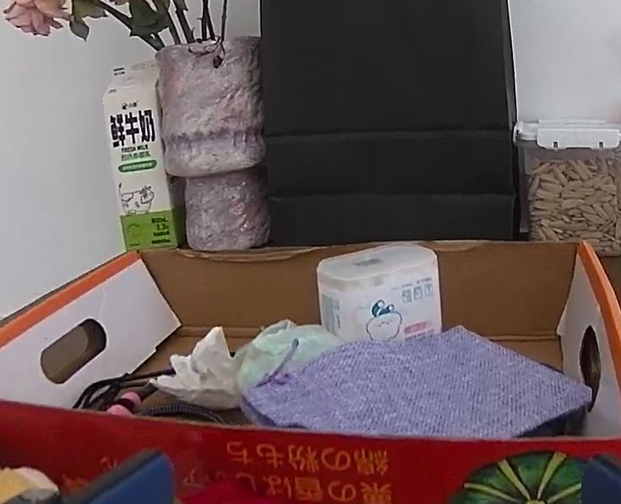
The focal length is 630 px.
Find the distance between pixel (271, 432) and the camera. A rough figure will do. Tell me briefly. Answer: 8 inches, roughly.
Are the camera and pixel (261, 301) more than 29 inches apart? Answer: No.
Checking: how far is pixel (278, 291) from my camera right now? A rough figure will do. Answer in a sentence. Answer: It's about 18 inches away.
Does pixel (103, 243) or pixel (348, 280) sit farther from the camera? Answer in a sentence. Answer: Pixel (103, 243) sits farther back.
Is pixel (487, 112) or is pixel (111, 377) the farther one from the camera? Tell me briefly. Answer: Looks like pixel (487, 112).
Between pixel (271, 432) and pixel (487, 112), what's the distance? A rough figure will do. Tell me briefly. Answer: 17 inches
How much distance lies between pixel (103, 243) and pixel (278, 291), point to point? A rough figure will do. Answer in a sentence. Answer: They're about 22 inches apart.
